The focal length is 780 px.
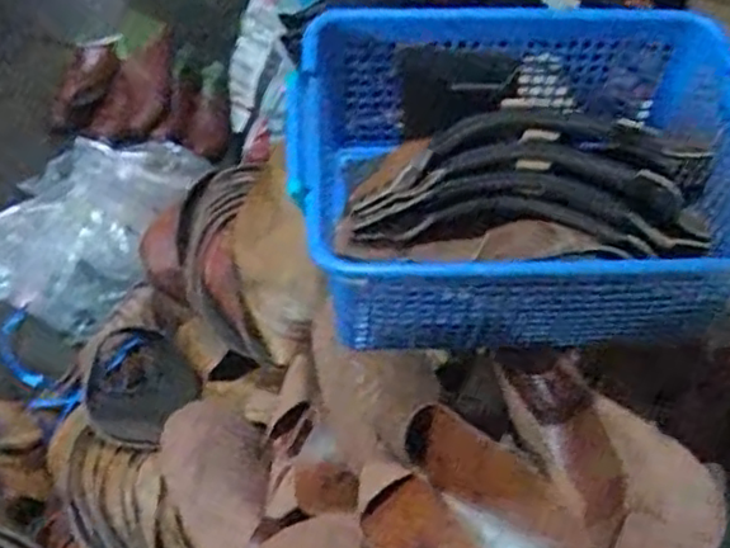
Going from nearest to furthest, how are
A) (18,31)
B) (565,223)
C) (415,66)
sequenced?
(565,223)
(415,66)
(18,31)

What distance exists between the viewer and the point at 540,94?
0.842 meters

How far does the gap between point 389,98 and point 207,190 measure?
1.353ft

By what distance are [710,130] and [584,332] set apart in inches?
10.13

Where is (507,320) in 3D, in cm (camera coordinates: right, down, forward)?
(12.5, 4.1, 68.1)

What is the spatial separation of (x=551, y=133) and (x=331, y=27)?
249 millimetres

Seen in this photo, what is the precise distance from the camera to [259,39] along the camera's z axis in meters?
1.684

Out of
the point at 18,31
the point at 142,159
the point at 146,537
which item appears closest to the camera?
the point at 146,537

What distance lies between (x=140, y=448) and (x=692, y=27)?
0.822m

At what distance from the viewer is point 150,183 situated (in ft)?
4.993

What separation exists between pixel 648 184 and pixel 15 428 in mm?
963

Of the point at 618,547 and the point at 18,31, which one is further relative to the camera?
the point at 18,31

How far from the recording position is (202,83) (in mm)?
1939

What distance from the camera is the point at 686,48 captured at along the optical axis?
29.72 inches

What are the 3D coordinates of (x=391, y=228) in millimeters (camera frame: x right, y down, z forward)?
(26, -43, 766)

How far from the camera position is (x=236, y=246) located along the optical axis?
41.53 inches

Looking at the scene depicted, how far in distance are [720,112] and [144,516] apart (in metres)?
0.842

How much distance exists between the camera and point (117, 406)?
1110 mm

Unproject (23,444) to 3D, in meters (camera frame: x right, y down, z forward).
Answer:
(-0.509, 0.256, 1.174)

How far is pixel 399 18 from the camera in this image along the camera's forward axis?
0.776m

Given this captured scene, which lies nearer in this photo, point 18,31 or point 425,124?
point 425,124

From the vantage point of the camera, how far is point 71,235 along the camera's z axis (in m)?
1.380

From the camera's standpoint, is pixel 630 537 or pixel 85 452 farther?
pixel 85 452
